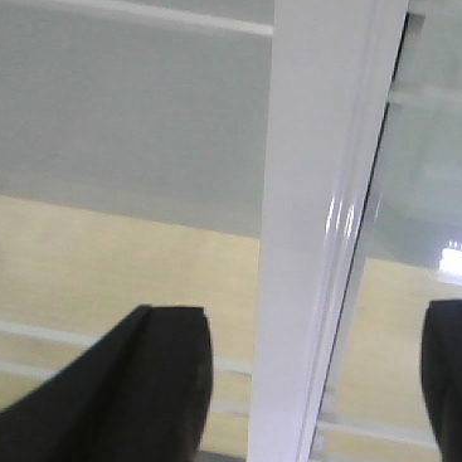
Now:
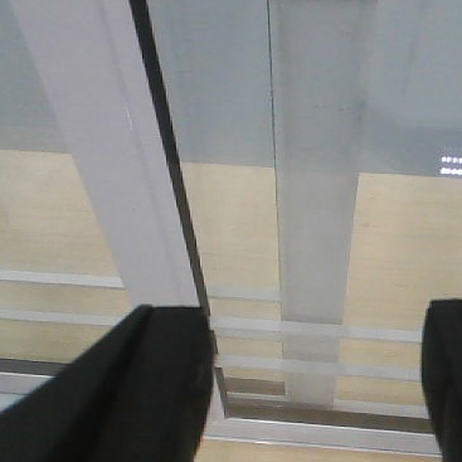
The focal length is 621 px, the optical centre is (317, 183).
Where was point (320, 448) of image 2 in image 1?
out of view
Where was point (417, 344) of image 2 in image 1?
[402, 438]
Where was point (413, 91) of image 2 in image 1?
[421, 186]
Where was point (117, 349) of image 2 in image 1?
on the gripper
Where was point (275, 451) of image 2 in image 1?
out of view
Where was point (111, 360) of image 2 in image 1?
on the gripper
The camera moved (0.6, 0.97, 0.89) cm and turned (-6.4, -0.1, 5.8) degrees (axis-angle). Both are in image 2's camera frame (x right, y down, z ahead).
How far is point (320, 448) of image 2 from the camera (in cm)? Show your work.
Same point in image 1: out of view, so can't triangulate
Depth by eye ≈ 100.0 cm
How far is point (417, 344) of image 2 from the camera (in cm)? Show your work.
Same point in image 1: (402, 438)
Lens distortion: small
Corrected for the turn = (402, 438) rotated by (6.4, 0.1, -5.8) degrees = (421, 351)
Parallax in y = 351 − 344 = 7 px, too small to triangulate
Depth by eye ≈ 78.2 cm
